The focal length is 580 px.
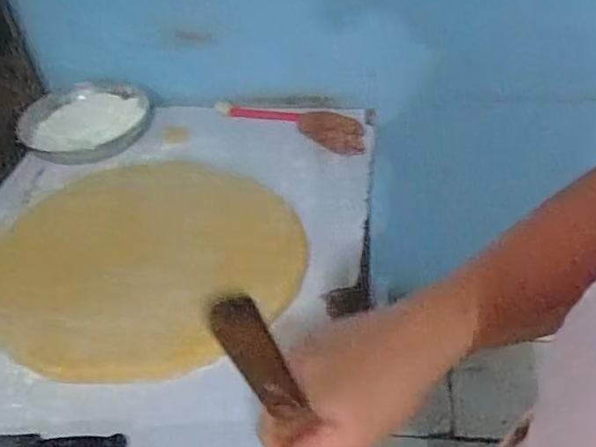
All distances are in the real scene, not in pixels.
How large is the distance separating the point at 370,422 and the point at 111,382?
46.5 centimetres

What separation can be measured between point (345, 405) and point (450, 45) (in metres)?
0.924

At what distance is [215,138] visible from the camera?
1.139 metres

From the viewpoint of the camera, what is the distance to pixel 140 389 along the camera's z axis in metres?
0.723

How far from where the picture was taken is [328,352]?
0.367 metres

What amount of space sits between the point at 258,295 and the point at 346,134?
1.364 ft

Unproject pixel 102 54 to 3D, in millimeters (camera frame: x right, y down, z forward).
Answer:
(-391, -339, 1158)

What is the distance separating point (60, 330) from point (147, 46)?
632mm

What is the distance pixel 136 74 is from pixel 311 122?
0.395 meters

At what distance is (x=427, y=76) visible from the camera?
1.189 m

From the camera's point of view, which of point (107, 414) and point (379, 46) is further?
point (379, 46)

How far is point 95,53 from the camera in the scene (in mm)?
1152

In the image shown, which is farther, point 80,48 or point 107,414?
point 80,48

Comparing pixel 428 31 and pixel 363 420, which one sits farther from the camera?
pixel 428 31

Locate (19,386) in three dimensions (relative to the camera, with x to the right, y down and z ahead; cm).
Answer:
(-35.7, 20.9, 74.6)

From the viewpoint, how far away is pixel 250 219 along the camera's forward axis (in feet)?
3.026

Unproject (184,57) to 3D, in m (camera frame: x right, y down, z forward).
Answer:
(-0.231, -0.339, 1.182)

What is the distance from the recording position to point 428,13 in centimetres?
104.2

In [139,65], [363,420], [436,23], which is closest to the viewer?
[363,420]

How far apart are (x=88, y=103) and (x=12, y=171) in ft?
0.728

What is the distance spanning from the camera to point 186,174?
1.013 meters

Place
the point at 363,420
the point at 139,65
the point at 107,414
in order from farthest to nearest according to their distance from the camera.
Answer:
the point at 139,65 → the point at 107,414 → the point at 363,420

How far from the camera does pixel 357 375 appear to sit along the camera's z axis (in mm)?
358
